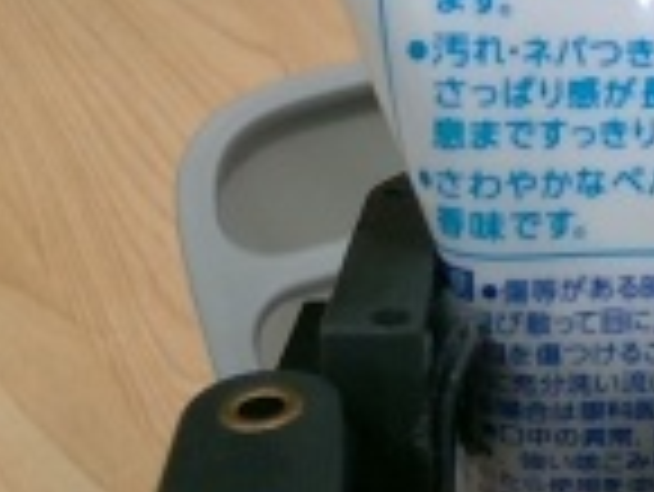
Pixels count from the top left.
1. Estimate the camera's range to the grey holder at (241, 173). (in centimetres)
15.5
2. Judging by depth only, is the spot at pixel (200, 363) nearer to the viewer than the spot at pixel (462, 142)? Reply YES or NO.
NO
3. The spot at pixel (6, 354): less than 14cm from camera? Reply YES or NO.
NO
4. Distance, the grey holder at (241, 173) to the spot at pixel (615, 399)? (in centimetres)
8.6
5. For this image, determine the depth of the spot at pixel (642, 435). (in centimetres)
8.1
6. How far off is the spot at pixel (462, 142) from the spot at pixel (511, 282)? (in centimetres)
1.2
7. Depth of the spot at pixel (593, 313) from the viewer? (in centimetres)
7.8
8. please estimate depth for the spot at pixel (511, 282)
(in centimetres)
7.9
